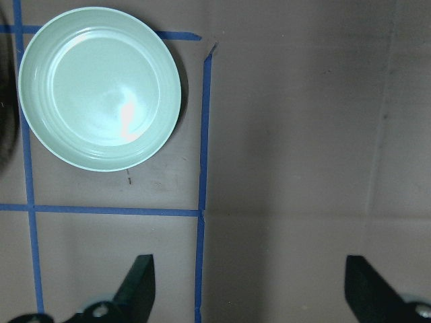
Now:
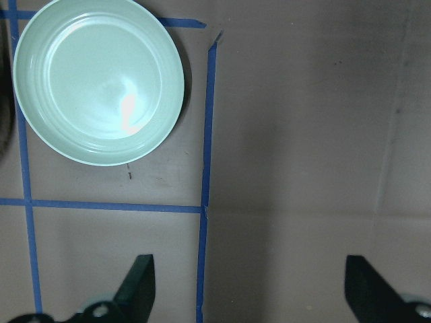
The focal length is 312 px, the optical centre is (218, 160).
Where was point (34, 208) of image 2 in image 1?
[36, 213]
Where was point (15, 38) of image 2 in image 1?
[20, 50]
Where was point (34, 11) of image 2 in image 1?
[39, 26]
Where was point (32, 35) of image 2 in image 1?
[37, 48]
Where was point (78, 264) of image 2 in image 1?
[79, 267]
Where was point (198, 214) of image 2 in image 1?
[195, 218]
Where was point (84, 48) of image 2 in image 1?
[86, 60]
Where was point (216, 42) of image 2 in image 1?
[211, 53]
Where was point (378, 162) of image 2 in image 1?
[367, 166]
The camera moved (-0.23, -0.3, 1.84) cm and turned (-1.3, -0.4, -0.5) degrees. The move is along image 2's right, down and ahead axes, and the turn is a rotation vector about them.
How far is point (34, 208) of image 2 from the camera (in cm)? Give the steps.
Same point in image 1: (36, 213)
Lens distortion: small
Corrected for the turn = (36, 213) rotated by (1.3, 0.4, 0.5) degrees = (39, 204)
Parallax in x = 39 − 34 = 5 px, too small to triangulate
Estimated depth ≈ 42.2 cm
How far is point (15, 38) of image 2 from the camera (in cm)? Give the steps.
Same point in image 1: (20, 50)
Lens distortion: small
Corrected for the turn = (20, 50) rotated by (1.3, 0.4, 0.5) degrees = (22, 41)
Parallax in x = 22 − 15 = 7 px, too small to triangulate
Estimated depth ≈ 37.6 cm
